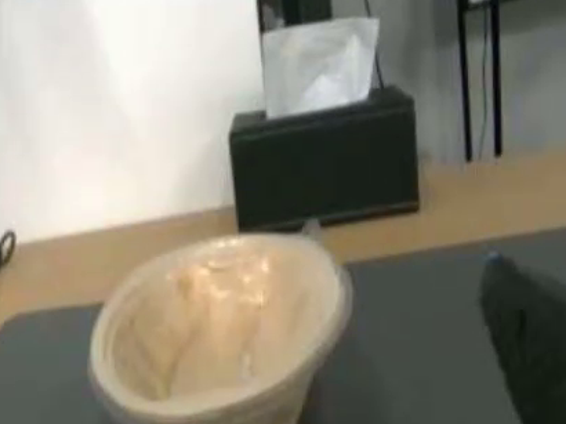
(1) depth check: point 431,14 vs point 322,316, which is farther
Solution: point 431,14
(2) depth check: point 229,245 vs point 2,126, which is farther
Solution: point 2,126
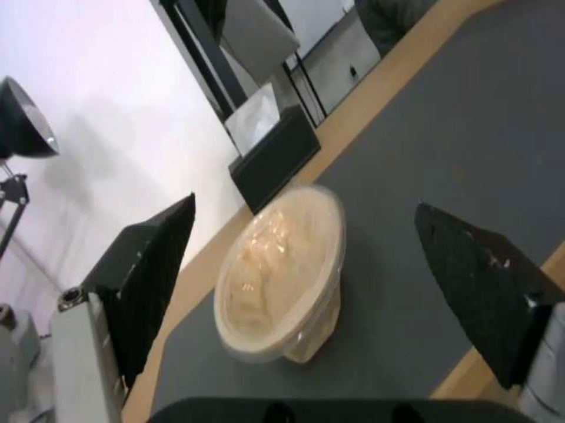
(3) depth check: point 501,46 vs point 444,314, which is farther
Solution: point 501,46
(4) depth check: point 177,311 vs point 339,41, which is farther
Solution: point 339,41
